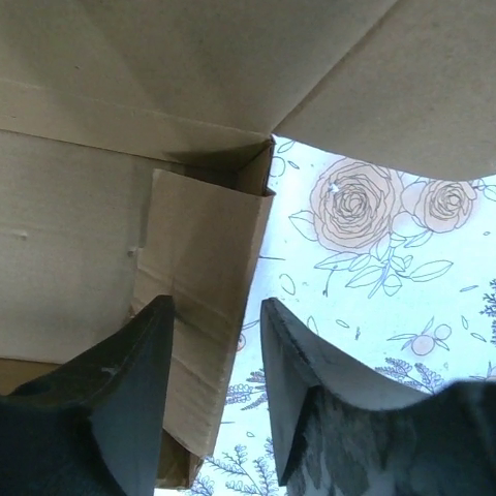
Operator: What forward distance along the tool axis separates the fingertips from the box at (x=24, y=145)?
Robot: 2.0 in
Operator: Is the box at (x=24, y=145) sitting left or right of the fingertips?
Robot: Left
